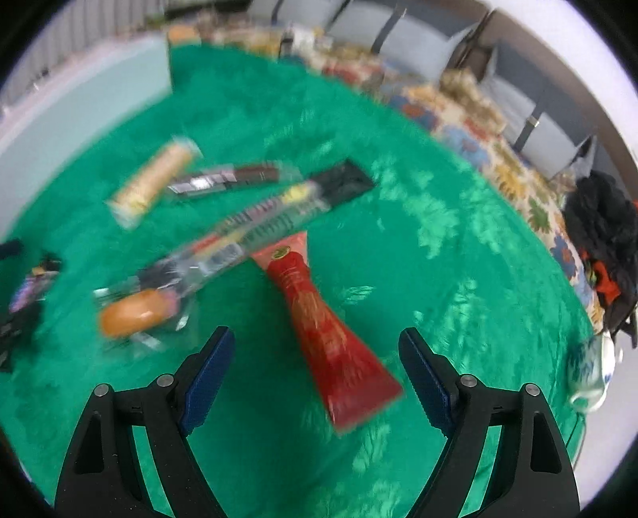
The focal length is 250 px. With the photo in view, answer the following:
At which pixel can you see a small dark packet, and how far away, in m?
(227,179), 0.183 m

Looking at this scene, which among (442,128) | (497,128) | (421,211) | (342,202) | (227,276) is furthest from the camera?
(497,128)

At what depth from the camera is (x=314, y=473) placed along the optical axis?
4.57 inches

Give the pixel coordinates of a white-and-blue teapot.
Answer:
[590, 371]

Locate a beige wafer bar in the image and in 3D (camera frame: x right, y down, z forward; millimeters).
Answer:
[154, 181], at (-135, -69, 166)

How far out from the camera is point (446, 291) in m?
0.20

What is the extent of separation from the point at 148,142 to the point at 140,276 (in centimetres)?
16.7

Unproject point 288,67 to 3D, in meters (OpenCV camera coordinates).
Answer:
(-0.048, -0.351, 0.336)

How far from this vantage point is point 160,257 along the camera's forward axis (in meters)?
0.16

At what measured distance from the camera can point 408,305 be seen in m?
0.18

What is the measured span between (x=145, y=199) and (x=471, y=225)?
332 mm

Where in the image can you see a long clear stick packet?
[259,215]

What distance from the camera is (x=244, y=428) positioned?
12.3 centimetres

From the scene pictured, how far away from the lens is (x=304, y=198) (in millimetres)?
194

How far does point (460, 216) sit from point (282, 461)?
0.29m

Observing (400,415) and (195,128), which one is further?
(195,128)

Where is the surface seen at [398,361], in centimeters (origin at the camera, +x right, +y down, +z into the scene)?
(6.0, 7.1, 16.2)

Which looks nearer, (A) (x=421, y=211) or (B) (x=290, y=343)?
(B) (x=290, y=343)

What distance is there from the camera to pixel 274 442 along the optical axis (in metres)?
0.12

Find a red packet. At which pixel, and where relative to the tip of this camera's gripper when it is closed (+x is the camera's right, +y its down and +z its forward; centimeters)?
(339, 359), offset (1.2, 1.4, -0.6)

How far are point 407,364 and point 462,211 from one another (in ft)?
0.75

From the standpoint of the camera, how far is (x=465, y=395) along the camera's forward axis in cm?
6.2
